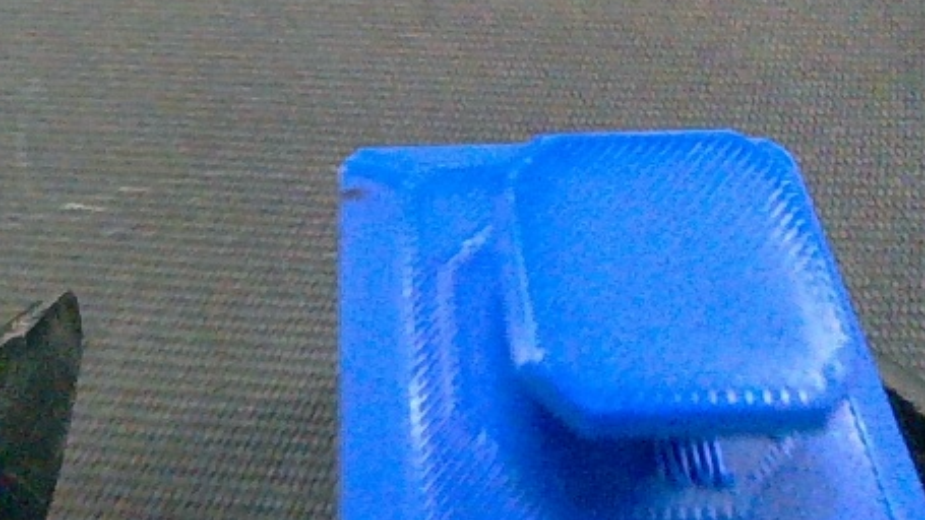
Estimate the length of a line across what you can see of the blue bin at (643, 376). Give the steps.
Physical span ≈ 4.3 cm
Endpoints: (342, 376), (877, 376)
Apparent span = 877 − 342 = 535 px
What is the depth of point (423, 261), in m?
0.069
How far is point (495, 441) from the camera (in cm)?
5.9
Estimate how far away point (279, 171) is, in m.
0.167
